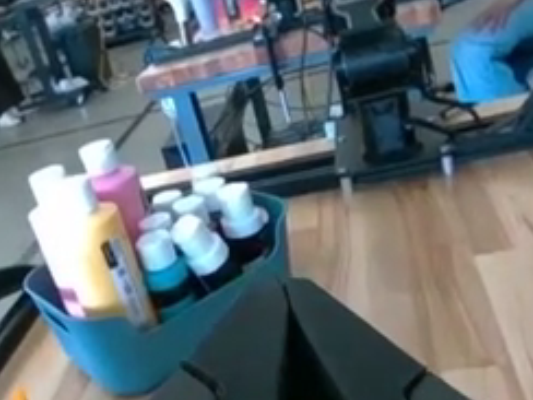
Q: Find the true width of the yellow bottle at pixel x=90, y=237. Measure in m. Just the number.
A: 0.05
